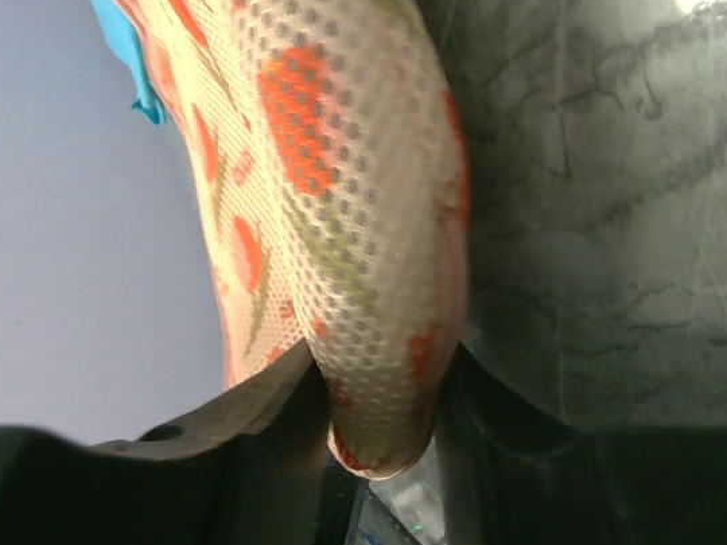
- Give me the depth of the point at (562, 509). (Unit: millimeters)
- 37 millimeters
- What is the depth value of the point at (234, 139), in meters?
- 0.175 meters
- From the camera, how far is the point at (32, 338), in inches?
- 28.6 inches
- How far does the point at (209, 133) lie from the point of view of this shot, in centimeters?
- 18.7 centimeters
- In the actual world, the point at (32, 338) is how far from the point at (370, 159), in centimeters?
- 78.5 centimeters
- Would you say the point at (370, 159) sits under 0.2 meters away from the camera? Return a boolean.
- true
